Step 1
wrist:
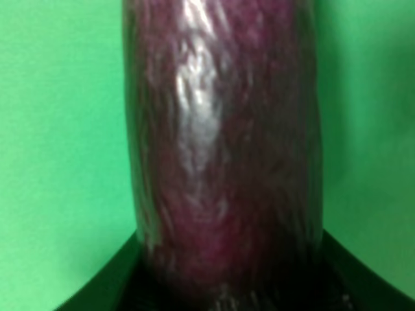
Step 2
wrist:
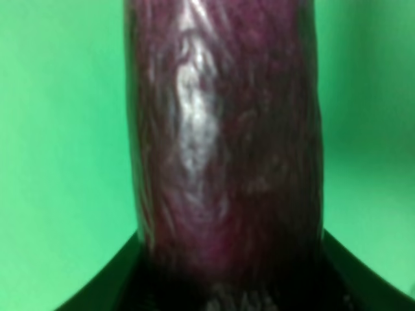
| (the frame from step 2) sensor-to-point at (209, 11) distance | 72 millimeters |
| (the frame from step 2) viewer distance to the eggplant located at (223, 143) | 75 millimeters |
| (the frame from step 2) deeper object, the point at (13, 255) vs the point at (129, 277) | the point at (13, 255) |
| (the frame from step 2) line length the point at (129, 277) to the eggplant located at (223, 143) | 41 millimeters |
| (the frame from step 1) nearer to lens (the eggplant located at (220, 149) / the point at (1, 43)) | the eggplant located at (220, 149) |
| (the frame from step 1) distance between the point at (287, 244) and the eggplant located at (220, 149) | 27 millimeters |
